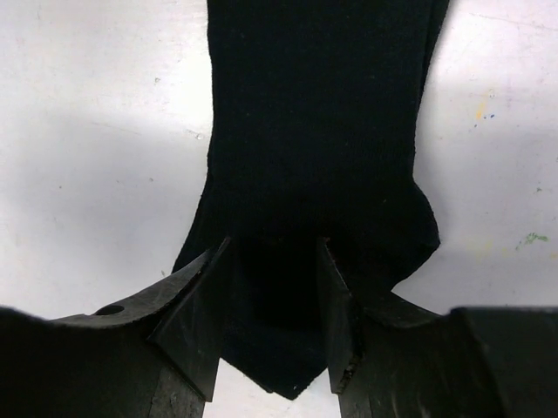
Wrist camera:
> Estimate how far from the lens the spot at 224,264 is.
13.4 cm
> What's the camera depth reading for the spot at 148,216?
17.8 cm
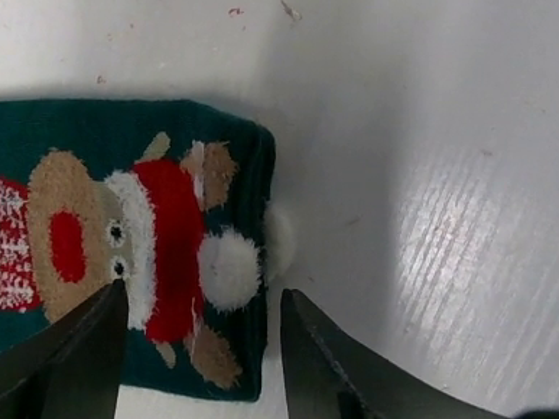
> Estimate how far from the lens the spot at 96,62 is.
15.9 cm
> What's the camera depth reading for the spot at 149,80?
15.8 cm
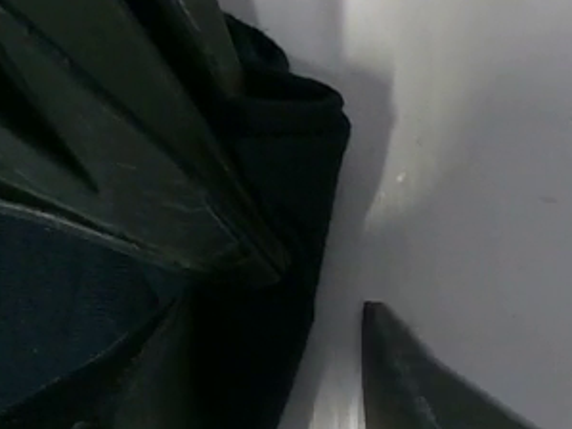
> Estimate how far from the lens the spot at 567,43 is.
13.1 cm
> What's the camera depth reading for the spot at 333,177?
14.4 cm
